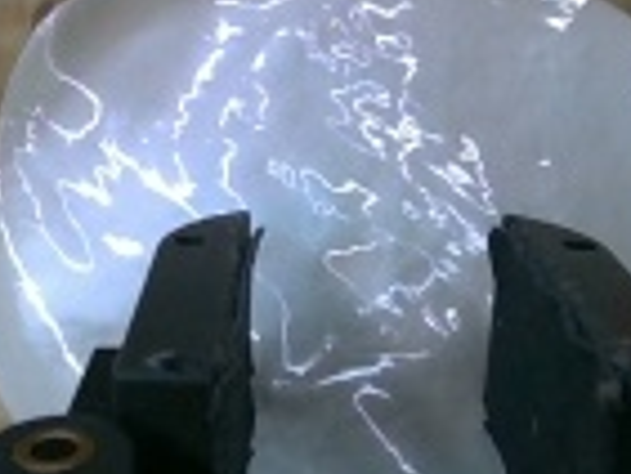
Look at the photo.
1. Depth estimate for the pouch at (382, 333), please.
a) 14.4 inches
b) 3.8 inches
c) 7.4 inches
b
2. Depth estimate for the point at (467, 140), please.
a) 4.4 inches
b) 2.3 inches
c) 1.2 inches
a
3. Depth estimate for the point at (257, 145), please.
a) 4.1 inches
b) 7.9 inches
a
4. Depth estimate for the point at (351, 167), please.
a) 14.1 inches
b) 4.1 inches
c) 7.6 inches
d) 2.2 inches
b
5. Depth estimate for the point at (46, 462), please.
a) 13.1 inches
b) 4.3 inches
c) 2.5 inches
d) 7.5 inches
c
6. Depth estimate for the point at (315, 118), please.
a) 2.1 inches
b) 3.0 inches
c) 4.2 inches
c
